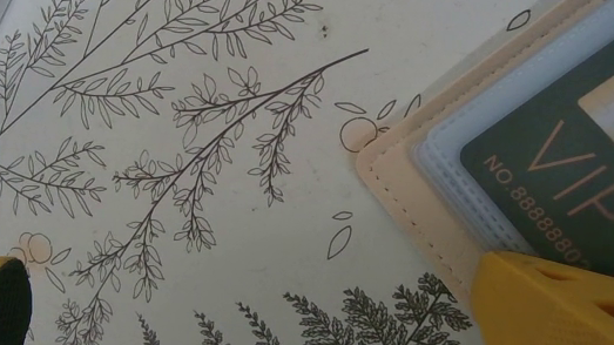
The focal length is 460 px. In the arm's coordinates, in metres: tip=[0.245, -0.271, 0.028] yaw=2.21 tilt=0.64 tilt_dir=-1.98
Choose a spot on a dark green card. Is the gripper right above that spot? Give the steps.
Dark green card: pixel (546, 163)
Spot straight below the gripper: (281, 255)
Error right in the picture: about 0.056 m
Error up in the picture: about 0.022 m
Picture right, in the arm's axes = (cos(yaw), sin(yaw)) = (cos(2.21), sin(2.21)) = (-0.597, 0.803)
Picture up, in the arm's axes = (-sin(yaw), cos(yaw)) = (-0.803, -0.597)
Move = error right * picture right + error up * picture up = 0.056 * (-0.597, 0.803) + 0.022 * (-0.803, -0.597) = (-0.051, 0.032) m
Target = tip + move = (0.245, -0.271) + (-0.051, 0.032) = (0.194, -0.239) m
Length of the move = sqrt((-0.051)^2 + 0.032^2) = 0.060 m
Lined up (within 0.02 m)? 0.060 >= 0.02, so no
